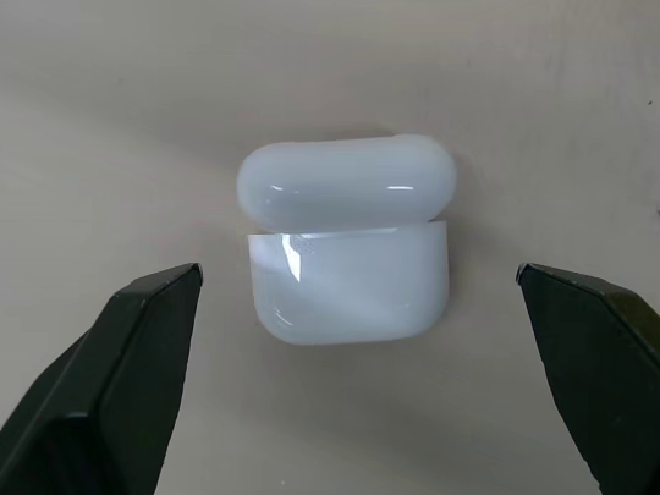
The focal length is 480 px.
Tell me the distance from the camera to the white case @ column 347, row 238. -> The depth is 10.9 centimeters.
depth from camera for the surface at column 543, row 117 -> That's 12.2 centimeters.
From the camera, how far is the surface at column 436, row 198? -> It's 10.7 centimeters away.
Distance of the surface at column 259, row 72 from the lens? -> Around 11.9 centimeters.
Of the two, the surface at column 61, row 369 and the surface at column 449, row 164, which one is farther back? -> Looks like the surface at column 449, row 164.
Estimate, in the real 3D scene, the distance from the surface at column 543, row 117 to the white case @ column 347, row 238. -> Best guess: 5.9 centimeters.
